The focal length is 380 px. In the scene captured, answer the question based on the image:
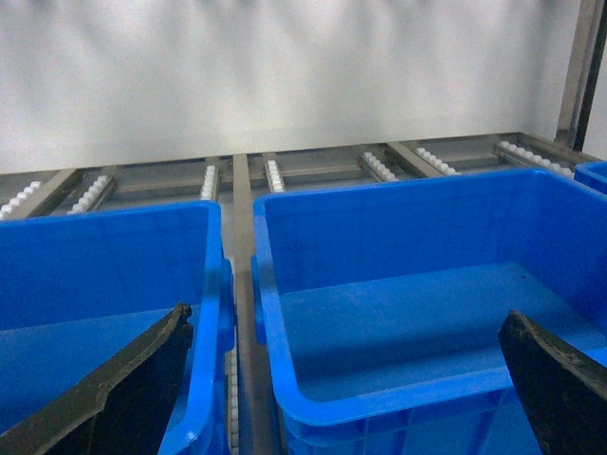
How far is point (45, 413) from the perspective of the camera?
0.213ft

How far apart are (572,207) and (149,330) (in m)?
0.572

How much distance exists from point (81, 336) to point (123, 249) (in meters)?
0.131

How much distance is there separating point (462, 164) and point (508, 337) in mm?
1139

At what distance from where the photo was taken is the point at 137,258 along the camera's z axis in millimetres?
479

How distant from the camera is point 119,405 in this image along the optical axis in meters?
0.069

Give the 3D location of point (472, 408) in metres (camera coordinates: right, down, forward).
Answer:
(0.104, 0.107, 0.240)

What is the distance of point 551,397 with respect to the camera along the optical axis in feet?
0.267

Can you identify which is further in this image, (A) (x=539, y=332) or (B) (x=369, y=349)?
(B) (x=369, y=349)

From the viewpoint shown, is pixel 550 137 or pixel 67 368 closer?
pixel 67 368

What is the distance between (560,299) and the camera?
21.06 inches

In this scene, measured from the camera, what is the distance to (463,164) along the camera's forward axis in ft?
3.717

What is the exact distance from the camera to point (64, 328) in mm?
502

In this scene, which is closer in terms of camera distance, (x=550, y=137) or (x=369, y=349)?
(x=369, y=349)

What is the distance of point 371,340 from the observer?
483 mm

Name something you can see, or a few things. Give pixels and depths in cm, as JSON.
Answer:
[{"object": "roller rack", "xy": [275, 175], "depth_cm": 98.5}]

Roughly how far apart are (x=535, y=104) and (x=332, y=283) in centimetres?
100.9

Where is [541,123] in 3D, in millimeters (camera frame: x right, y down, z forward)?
(728, -362, 1184)
